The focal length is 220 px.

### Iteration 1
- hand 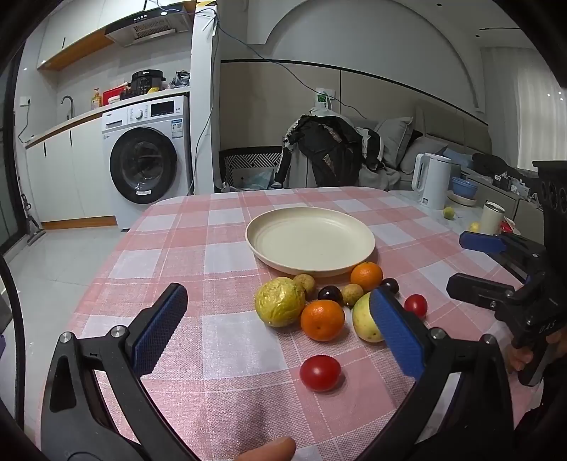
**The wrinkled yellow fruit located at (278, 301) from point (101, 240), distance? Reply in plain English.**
The actual distance between the wrinkled yellow fruit located at (278, 301) and point (101, 240) is close to 156.8 cm.


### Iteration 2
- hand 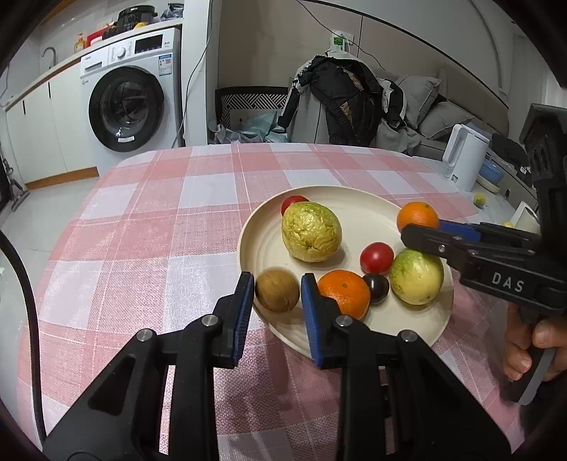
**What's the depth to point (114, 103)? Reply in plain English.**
Measured from the camera, point (114, 103) is 82.2 cm away.

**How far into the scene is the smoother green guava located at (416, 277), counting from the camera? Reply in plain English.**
Looking through the camera, the smoother green guava located at (416, 277) is about 13.3 cm away.

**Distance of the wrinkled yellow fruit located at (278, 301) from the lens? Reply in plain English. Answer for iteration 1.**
The wrinkled yellow fruit located at (278, 301) has a depth from the camera of 17.9 cm.

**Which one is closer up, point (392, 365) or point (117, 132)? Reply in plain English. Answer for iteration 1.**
In the comparison between point (392, 365) and point (117, 132), the closer to the camera is point (392, 365).

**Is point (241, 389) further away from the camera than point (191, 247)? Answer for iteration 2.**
no

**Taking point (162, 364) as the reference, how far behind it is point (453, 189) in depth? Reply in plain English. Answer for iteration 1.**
Depth-wise, point (453, 189) exceeds point (162, 364) by 71.2 cm.

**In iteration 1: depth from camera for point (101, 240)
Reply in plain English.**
Looking through the camera, point (101, 240) is about 115.5 cm away.

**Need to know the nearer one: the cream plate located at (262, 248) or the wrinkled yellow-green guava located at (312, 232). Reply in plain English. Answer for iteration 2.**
Of the two, the cream plate located at (262, 248) and the wrinkled yellow-green guava located at (312, 232), the one nearest the camera is the wrinkled yellow-green guava.

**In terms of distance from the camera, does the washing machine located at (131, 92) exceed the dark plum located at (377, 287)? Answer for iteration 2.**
yes

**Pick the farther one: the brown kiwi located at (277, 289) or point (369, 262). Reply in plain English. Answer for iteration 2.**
Ranking the brown kiwi located at (277, 289) and point (369, 262) by depth, the farther comes out as point (369, 262).

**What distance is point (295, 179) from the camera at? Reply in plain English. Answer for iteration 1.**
The estimated depth of point (295, 179) from the camera is 132.5 cm.

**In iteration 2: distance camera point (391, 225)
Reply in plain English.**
The picture puts point (391, 225) at a depth of 22.1 cm.

